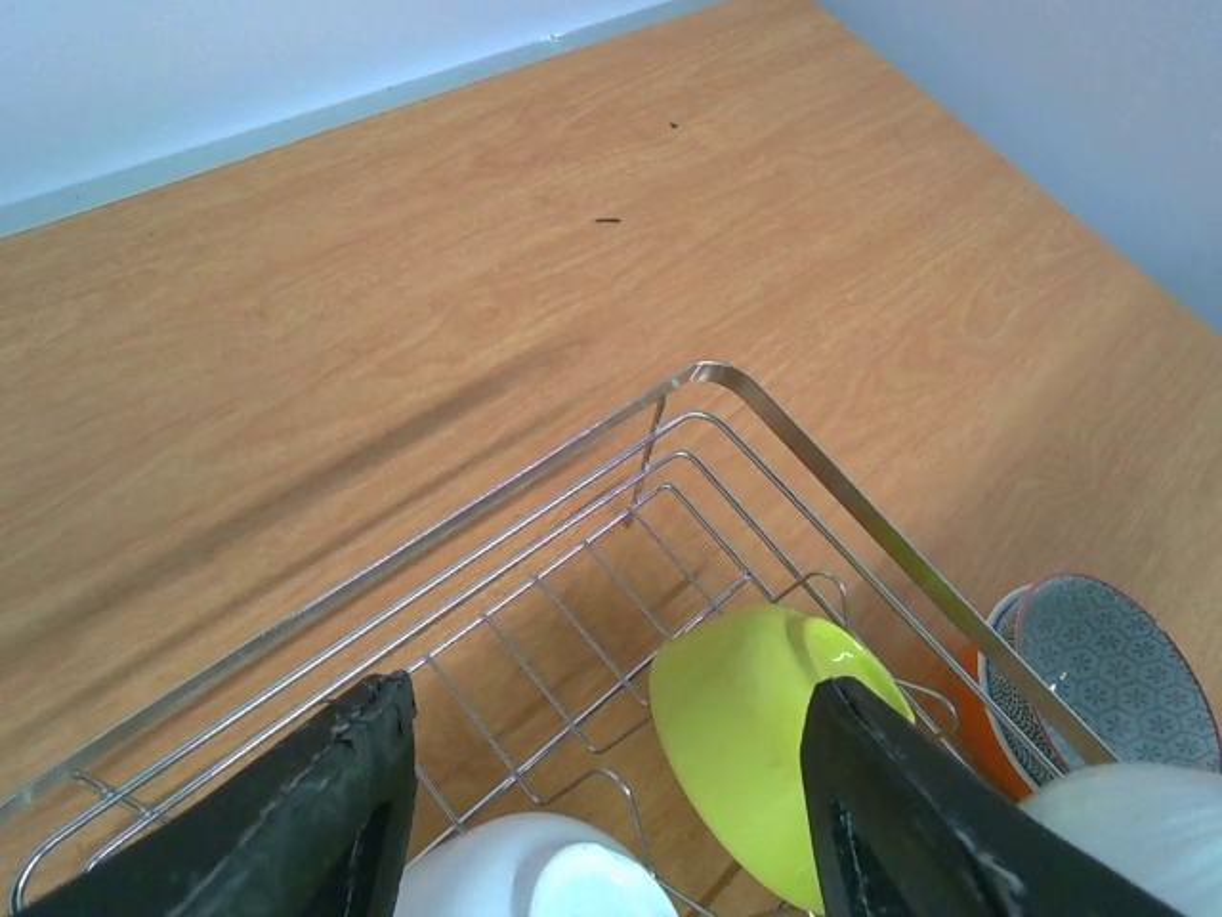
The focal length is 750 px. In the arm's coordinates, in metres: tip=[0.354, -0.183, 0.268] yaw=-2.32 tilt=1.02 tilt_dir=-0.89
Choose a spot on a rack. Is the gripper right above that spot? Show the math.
Rack: at (527, 610)
Where the gripper would land: (489, 827)
Gap right in the picture ≈ 0.017 m
Gap up in the picture ≈ 0.105 m
Picture right, in the arm's axes = (cos(yaw), sin(yaw)) = (cos(-2.32), sin(-2.32)) = (-0.681, -0.732)
Picture up, in the arm's axes = (-sin(yaw), cos(yaw)) = (0.732, -0.681)
Move = gap right × picture right + gap up × picture up = 0.017 × (-0.681, -0.732) + 0.105 × (0.732, -0.681) = (0.065, -0.084) m
Goal = tip + move = (0.354, -0.183) + (0.065, -0.084) = (0.419, -0.267) m
Distance to move = √(0.065² + (-0.084)²) = 0.106 m
Lined up (within 0.02 m)? 0.106 ≥ 0.02, so no
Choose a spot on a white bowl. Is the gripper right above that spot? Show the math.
White bowl: at (531, 864)
Where the gripper would land: (489, 827)
Gap right in the picture ≈ 0.012 m
Gap up in the picture ≈ -0.010 m
Picture right, in the arm's axes = (cos(yaw), sin(yaw)) = (cos(-2.32), sin(-2.32)) = (-0.681, -0.732)
Picture up, in the arm's axes = (-sin(yaw), cos(yaw)) = (0.732, -0.681)
Move = gap right × picture right + gap up × picture up = 0.012 × (-0.681, -0.732) + (-0.010) × (0.732, -0.681) = (-0.015, -0.002) m
Goal = tip + move = (0.354, -0.183) + (-0.015, -0.002) = (0.339, -0.185) m
Distance to move = √((-0.015)² + (-0.002)²) = 0.015 m
Lined up (within 0.02 m)? 0.015 < 0.02, so yes
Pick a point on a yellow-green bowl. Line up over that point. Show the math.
Yellow-green bowl: at (732, 682)
Where the gripper would land: (489, 827)
Gap right in the picture ≈ 0.077 m
Gap up in the picture ≈ 0.047 m
Picture right, in the arm's axes = (cos(yaw), sin(yaw)) = (cos(-2.32), sin(-2.32)) = (-0.681, -0.732)
Picture up, in the arm's axes = (-sin(yaw), cos(yaw)) = (0.732, -0.681)
Move = gap right × picture right + gap up × picture up = 0.077 × (-0.681, -0.732) + 0.047 × (0.732, -0.681) = (-0.018, -0.088) m
Goal = tip + move = (0.354, -0.183) + (-0.018, -0.088) = (0.336, -0.271) m
Distance to move = √((-0.018)² + (-0.088)²) = 0.090 m
Lined up before moving (within 0.02 m)? 0.090 ≥ 0.02, so no
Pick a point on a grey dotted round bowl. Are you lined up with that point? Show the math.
Grey dotted round bowl: at (1079, 631)
Where the gripper would land: (489, 827)
Gap right in the picture ≈ 0.297 m
Gap up in the picture ≈ 0.105 m
Picture right, in the arm's axes = (cos(yaw), sin(yaw)) = (cos(-2.32), sin(-2.32)) = (-0.681, -0.732)
Picture up, in the arm's axes = (-sin(yaw), cos(yaw)) = (0.732, -0.681)
Move = gap right × picture right + gap up × picture up = 0.297 × (-0.681, -0.732) + 0.105 × (0.732, -0.681) = (-0.125, -0.289) m
Goal = tip + move = (0.354, -0.183) + (-0.125, -0.289) = (0.229, -0.472) m
Distance to move = √((-0.125)² + (-0.289)²) = 0.315 m
Lined up (within 0.02 m)? 0.315 ≥ 0.02, so no
